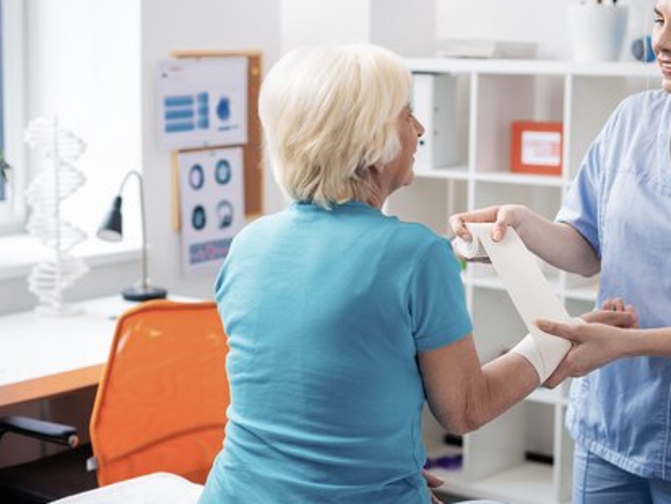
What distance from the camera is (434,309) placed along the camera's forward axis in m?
1.63

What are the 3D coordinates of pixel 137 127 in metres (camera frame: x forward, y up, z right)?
(3.82, 0.37, -0.59)

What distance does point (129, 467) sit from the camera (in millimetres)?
2734

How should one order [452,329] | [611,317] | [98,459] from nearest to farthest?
[452,329], [611,317], [98,459]

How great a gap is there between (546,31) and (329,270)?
107 inches

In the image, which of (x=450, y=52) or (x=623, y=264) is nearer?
(x=623, y=264)

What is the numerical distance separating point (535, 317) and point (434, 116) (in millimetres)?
2106

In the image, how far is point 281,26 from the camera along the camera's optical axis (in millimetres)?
4286

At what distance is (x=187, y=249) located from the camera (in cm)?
400

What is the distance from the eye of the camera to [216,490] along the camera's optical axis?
175 cm

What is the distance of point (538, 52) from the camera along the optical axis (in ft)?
13.7

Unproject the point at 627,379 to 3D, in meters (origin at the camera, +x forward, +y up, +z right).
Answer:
(2.08, -0.21, 0.48)

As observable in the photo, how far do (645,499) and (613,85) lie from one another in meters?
2.00

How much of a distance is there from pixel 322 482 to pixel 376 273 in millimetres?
275

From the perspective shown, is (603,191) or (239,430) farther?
(603,191)

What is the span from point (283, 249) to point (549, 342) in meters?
0.46

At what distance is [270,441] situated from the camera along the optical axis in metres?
1.67

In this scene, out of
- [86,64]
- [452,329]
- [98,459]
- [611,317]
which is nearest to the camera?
[452,329]

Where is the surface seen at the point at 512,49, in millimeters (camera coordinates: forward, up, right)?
(3964, 632, 553)

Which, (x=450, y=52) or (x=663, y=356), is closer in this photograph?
(x=663, y=356)

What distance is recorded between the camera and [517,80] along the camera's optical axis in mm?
4049

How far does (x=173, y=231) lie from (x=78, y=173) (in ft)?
1.79

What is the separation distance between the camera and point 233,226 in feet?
13.7
